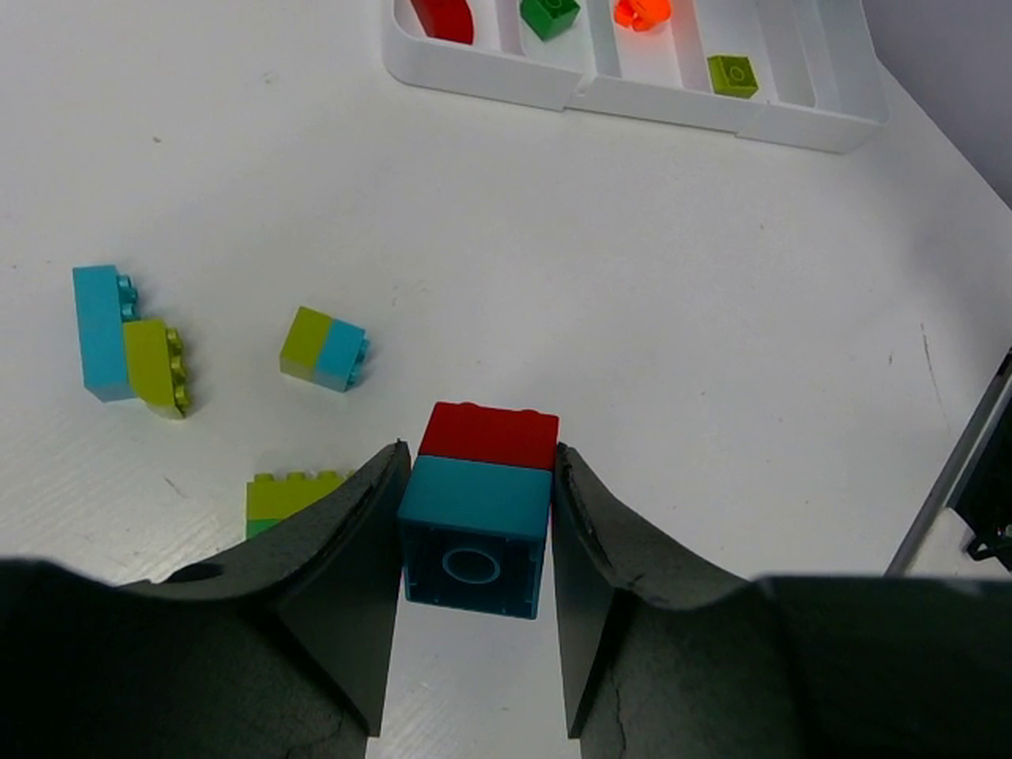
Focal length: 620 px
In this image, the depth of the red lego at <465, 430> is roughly 14.6 cm.
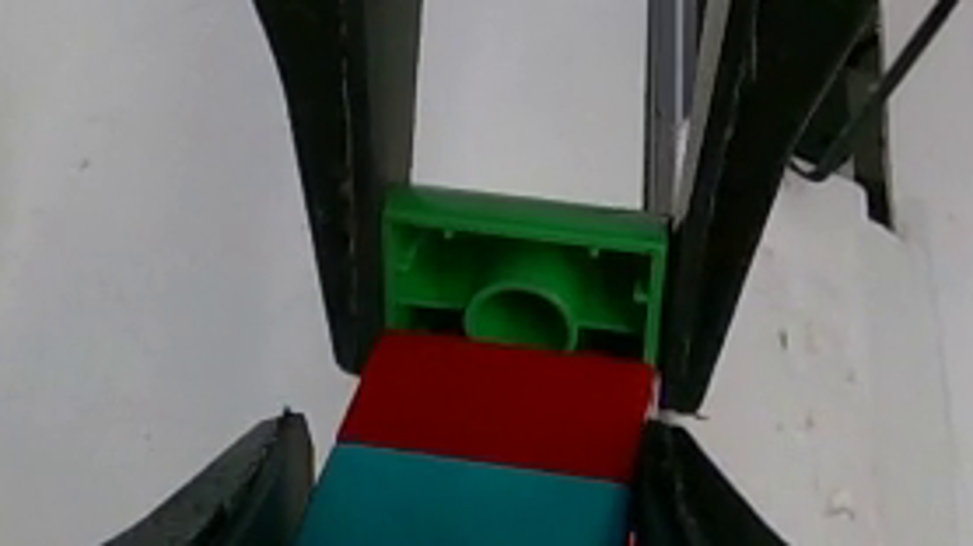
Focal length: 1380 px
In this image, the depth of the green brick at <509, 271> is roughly 15.2 cm.
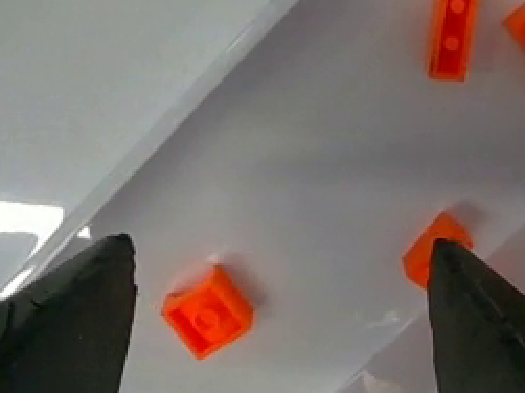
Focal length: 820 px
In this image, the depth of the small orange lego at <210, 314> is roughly 19.8 cm.
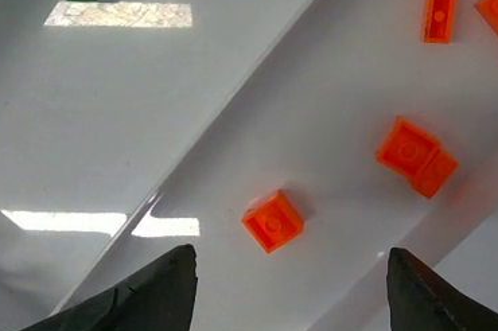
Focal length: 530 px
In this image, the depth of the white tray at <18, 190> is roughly 19.6 cm.
